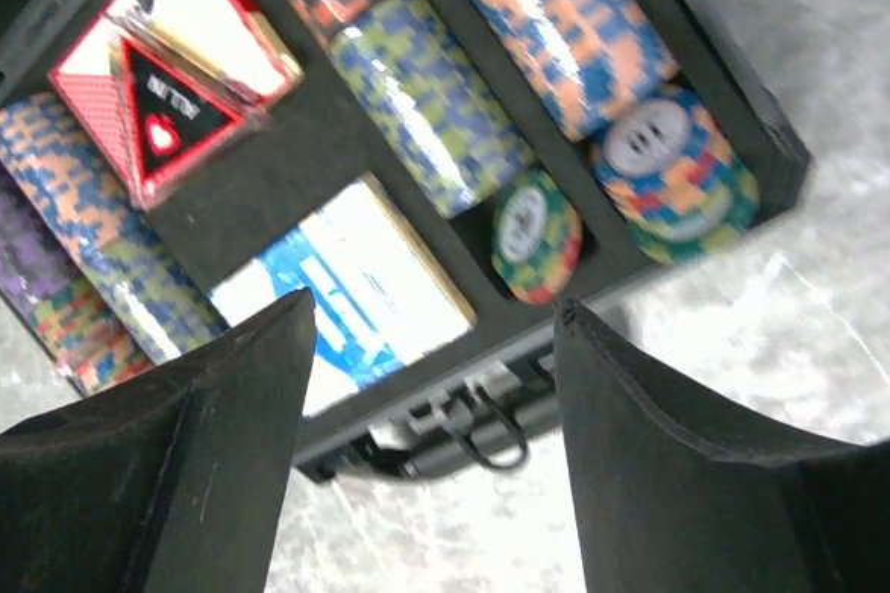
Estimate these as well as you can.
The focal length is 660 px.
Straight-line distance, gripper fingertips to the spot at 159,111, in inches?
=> 5.7 in
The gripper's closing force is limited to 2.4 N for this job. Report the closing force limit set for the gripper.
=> 2.4 N
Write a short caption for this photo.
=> A gripper hovers over an open poker set with colourful chips, a card deck and a red and black triangular item.
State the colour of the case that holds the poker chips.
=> Black
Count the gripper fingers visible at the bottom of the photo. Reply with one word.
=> Two
